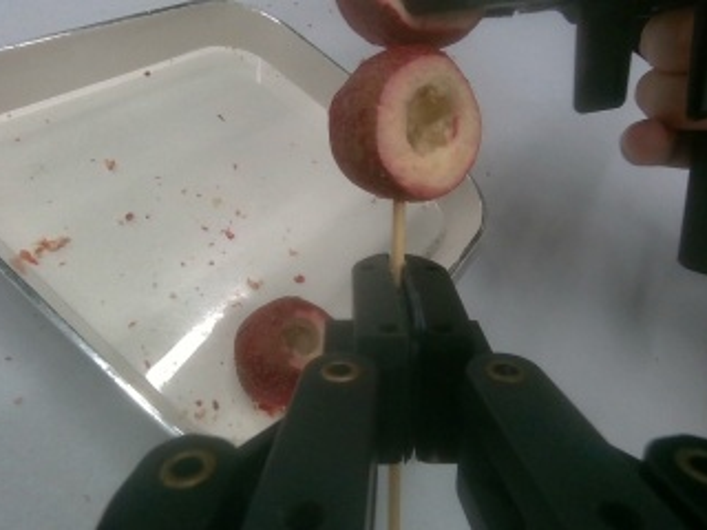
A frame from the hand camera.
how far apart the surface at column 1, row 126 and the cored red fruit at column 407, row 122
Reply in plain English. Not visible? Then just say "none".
Just about 14 centimeters.
